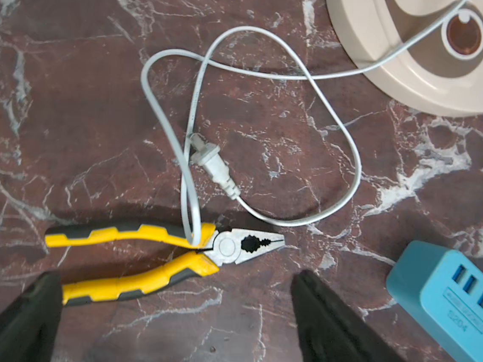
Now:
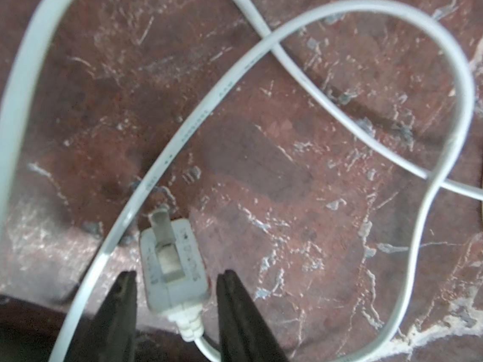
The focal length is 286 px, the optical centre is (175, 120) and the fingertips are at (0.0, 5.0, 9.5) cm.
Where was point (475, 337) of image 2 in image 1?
[465, 171]
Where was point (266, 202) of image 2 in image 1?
[247, 124]
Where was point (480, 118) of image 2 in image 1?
[334, 48]
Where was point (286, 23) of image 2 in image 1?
[207, 51]
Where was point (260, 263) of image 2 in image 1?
[262, 156]
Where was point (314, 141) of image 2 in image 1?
[253, 90]
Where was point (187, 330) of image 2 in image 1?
[229, 188]
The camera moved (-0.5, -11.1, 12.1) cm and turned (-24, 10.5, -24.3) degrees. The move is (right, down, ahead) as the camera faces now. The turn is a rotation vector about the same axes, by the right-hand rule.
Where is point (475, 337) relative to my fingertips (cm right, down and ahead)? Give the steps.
Match in image 1: (465, 171)
Lens distortion: small
Corrected for the turn = (465, 171) rotated by (24, -10.5, 24.3) degrees = (349, 139)
Disparity in y = 139 - 337 = -198 px
Pixels from centre = 139 - 120 = 19 px
Depth = (focal length * move down - pixels from centre * move ahead) / disparity = (286 * (-11.1) - 19 * 12.1) / (-198) = (-3174.6 - 229.9) / (-198) = -3404.5 / (-198) = 17.2 cm
Right of the camera: about 18.2 cm
Down from the camera: about 12.3 cm
From the fingertips = (right, down, depth) - fingertips = (18.2, 12.3, 17.2) - (0.0, 5.0, 9.5) = (18.2, 7.3, 7.7) cm
Would the fingertips close on that exact spot? no
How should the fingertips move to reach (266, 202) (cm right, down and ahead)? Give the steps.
Match in image 1: (247, 124)
Lens distortion: small
Corrected for the turn = (247, 124) rotated by (24, -10.5, 24.3) degrees = (215, 23)
Disparity in y = 23 - 202 = -179 px
Pixels from centre = 23 - 120 = -97 px
Depth = (focal length * move down - pixels from centre * move ahead) / disparity = (286 * (-11.1) - (-97) * 12.1) / (-179) = (-3174.6 - (-1173.7)) / (-179) = -2000.9 / (-179) = 11.2 cm
Right of the camera: about 3.6 cm
Down from the camera: about 3.0 cm
From the fingertips = (right, down, depth) - fingertips = (3.6, 3.0, 11.2) - (0.0, 5.0, 9.5) = (3.6, -2.0, 1.7) cm
Would the fingertips close on that exact spot? no
